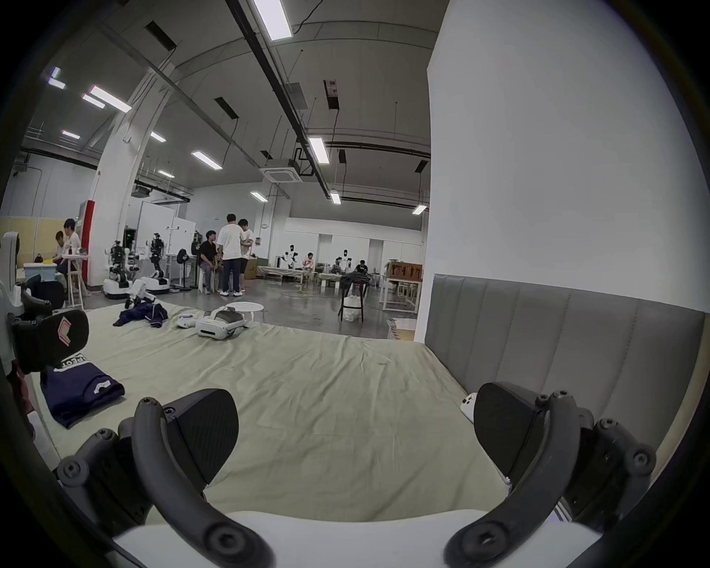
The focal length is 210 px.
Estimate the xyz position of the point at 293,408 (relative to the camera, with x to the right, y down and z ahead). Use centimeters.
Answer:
(-15.2, 30.7, 45.0)

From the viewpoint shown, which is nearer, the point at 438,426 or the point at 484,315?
the point at 438,426

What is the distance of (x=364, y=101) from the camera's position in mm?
4148

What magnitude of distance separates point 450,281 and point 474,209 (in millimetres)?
338

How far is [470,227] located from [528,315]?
55.7cm

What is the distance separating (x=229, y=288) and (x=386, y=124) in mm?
5946

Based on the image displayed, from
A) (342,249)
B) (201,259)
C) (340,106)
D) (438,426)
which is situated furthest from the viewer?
(342,249)

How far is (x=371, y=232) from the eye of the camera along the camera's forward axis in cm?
722.4

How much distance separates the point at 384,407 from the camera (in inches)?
19.70

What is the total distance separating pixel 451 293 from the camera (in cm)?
82.0

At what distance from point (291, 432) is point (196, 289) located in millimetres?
5016

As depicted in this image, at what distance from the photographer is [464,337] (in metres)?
0.66

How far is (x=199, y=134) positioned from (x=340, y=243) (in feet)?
20.04

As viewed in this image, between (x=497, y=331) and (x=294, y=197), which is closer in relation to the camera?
(x=497, y=331)

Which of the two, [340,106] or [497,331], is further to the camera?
[340,106]

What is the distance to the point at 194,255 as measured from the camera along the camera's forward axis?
3963mm

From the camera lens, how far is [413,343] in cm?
106.6

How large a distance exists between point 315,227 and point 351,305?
488.1 centimetres

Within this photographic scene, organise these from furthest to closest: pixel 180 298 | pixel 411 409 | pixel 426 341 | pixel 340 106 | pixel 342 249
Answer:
pixel 342 249 > pixel 340 106 > pixel 180 298 > pixel 426 341 > pixel 411 409

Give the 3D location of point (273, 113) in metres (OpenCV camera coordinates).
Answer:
(-2.377, -5.021, 4.517)

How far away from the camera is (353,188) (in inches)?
304.83

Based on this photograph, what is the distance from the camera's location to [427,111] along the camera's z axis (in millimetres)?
4141

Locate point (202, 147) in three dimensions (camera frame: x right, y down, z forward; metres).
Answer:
(-5.089, -4.561, 4.779)
